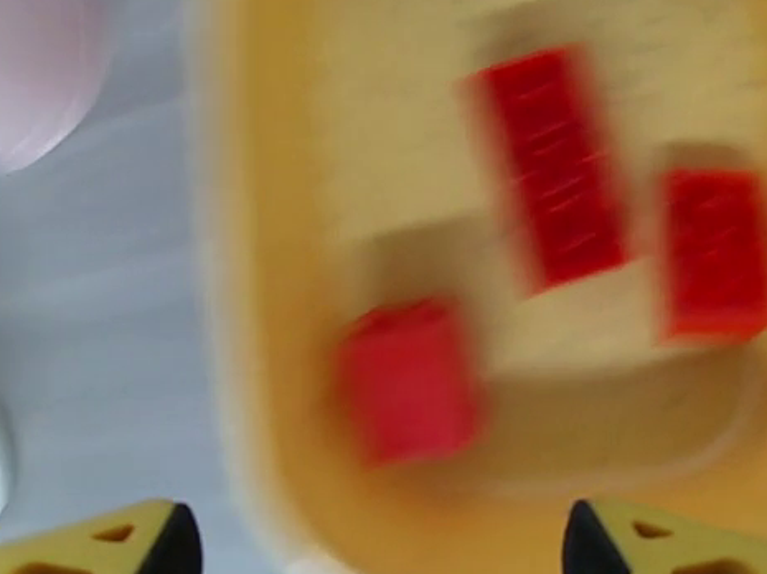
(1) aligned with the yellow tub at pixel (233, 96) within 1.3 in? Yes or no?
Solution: no
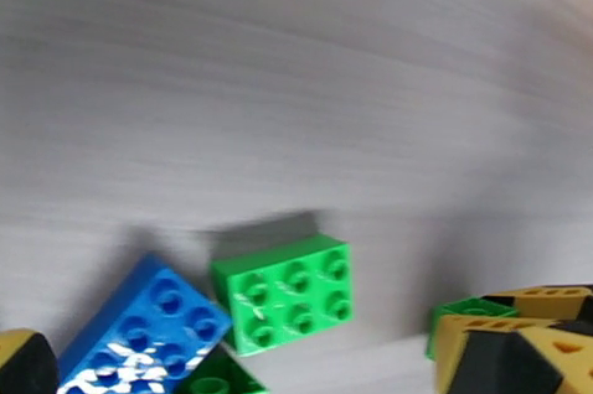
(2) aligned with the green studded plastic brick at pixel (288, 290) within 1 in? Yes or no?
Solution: no
